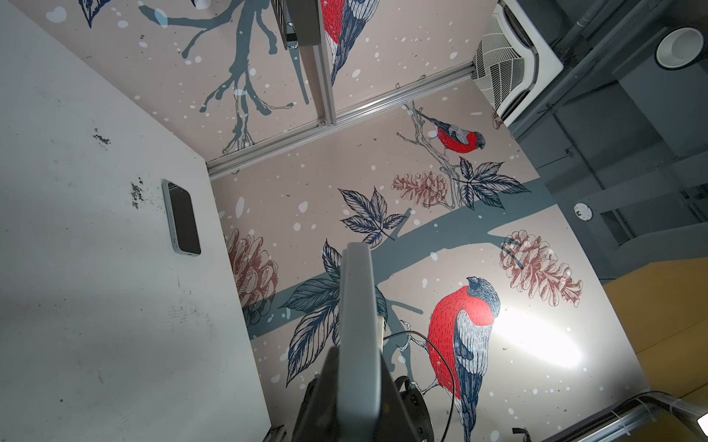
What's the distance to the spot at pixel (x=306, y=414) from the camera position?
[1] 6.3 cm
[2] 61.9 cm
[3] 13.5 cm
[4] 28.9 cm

[1] 6.3 cm

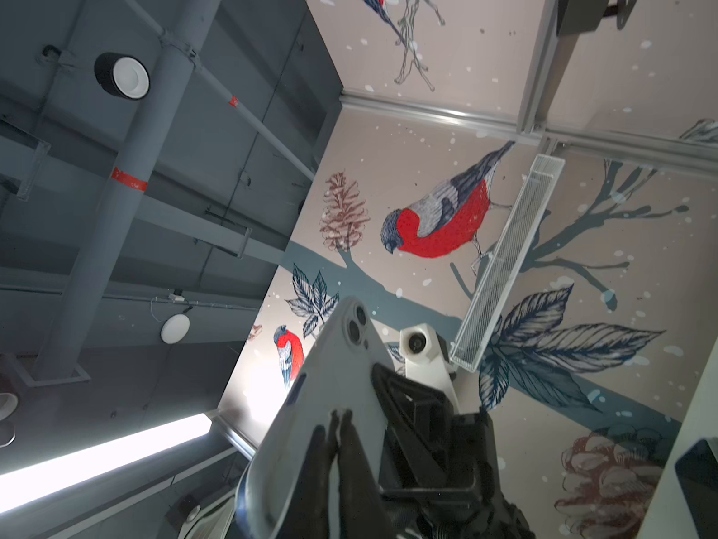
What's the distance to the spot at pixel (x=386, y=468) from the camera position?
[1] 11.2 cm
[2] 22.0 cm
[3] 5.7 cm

[2] 22.0 cm

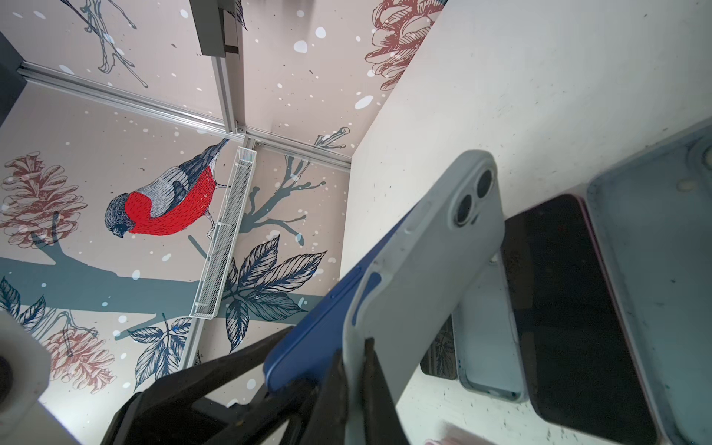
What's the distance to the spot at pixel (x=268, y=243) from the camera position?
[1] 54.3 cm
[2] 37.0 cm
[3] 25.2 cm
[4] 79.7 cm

[4] 79.7 cm

